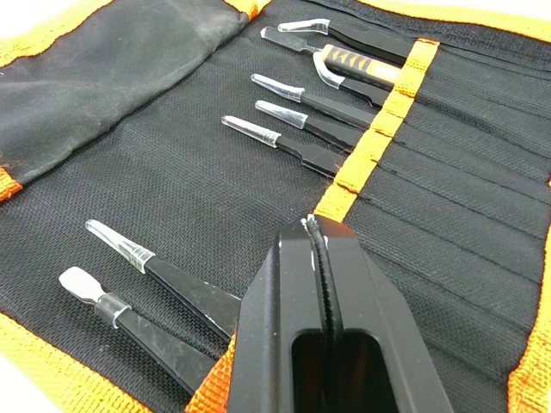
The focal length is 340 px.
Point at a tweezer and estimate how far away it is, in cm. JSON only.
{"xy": [381, 45], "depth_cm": 15.7}
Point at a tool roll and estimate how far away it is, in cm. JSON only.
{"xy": [441, 189], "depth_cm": 11.7}
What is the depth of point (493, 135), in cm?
13.2
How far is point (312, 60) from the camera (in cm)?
15.9
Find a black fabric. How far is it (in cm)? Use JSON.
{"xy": [134, 47], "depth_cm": 14.6}
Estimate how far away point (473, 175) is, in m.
0.121
